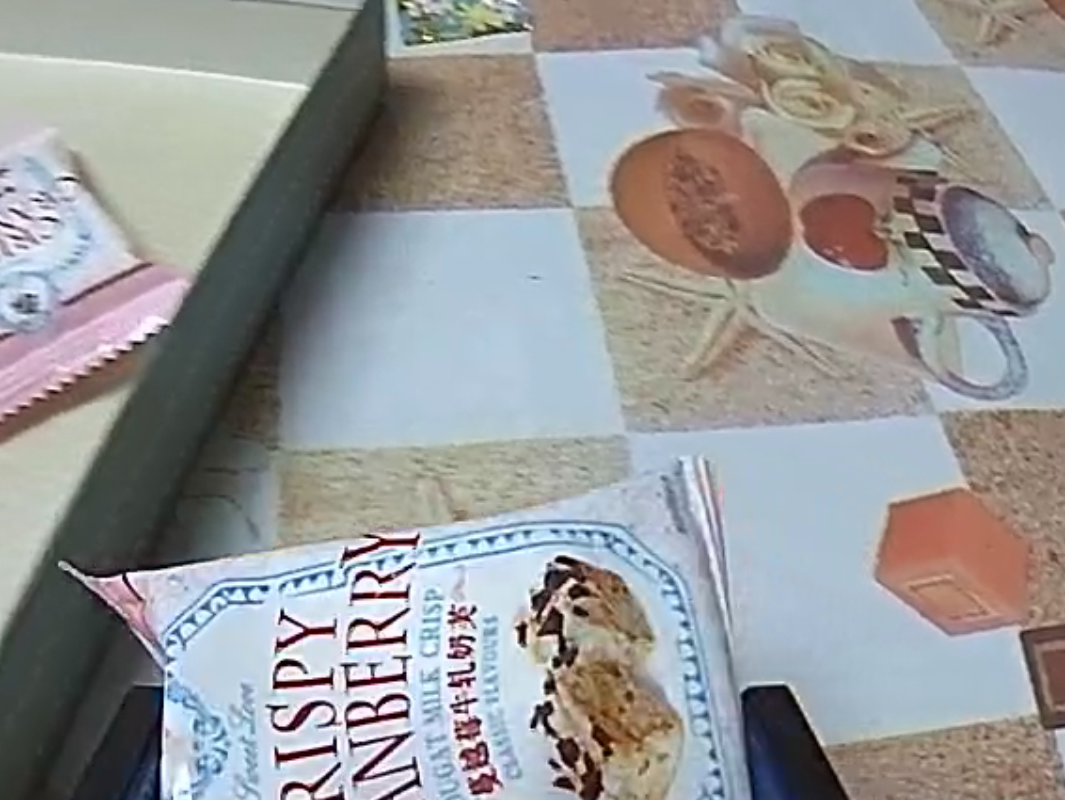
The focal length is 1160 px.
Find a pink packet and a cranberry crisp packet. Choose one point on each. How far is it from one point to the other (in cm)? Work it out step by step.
Pink packet: pixel (4, 279), depth ≈ 20.1 cm
Cranberry crisp packet: pixel (456, 740), depth ≈ 10.2 cm
Gap in the image plane ≈ 10.0 cm
Depth gap = 20.1 - 10.2 = 9.9 cm
Straight-line distance = √(gap in the image plane² + depth gap²) = √(10.0² + 9.9²) = 14.1 cm
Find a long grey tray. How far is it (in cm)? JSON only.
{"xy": [277, 194], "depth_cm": 21.0}
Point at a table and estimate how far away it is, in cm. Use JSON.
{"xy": [858, 44], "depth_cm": 30.5}
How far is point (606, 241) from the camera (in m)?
0.245
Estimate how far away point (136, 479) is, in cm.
17.3
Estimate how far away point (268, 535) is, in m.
0.194
